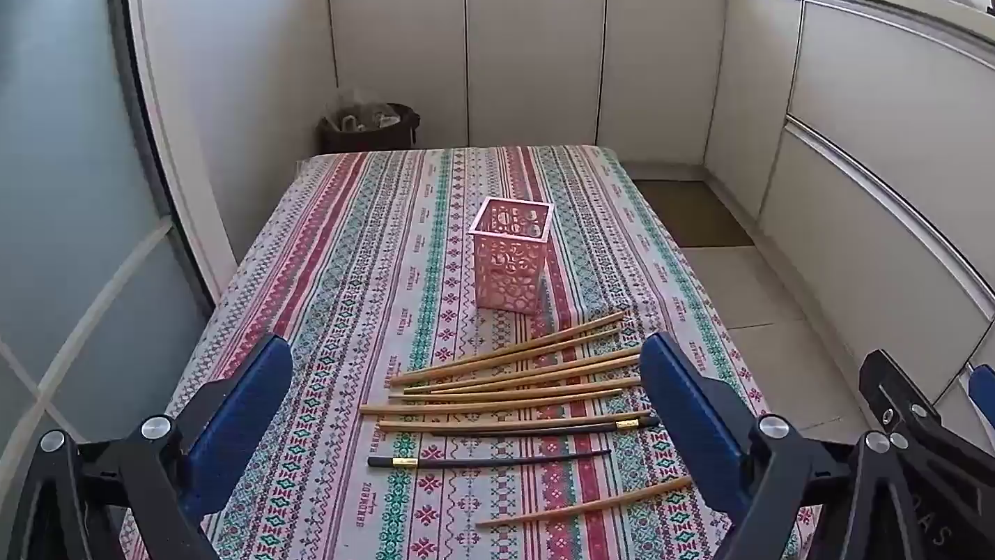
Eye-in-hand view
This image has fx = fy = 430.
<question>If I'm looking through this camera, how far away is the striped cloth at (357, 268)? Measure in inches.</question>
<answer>21.0 in</answer>
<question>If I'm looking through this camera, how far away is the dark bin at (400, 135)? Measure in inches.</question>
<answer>43.1 in</answer>
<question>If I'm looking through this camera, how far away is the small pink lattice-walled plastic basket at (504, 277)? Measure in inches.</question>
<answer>17.6 in</answer>
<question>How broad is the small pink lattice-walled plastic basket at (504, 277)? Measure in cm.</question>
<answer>7.2 cm</answer>
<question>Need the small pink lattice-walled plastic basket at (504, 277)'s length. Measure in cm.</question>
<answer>12.2 cm</answer>
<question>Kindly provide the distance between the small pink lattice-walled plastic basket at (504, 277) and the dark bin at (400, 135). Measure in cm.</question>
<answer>73.5 cm</answer>
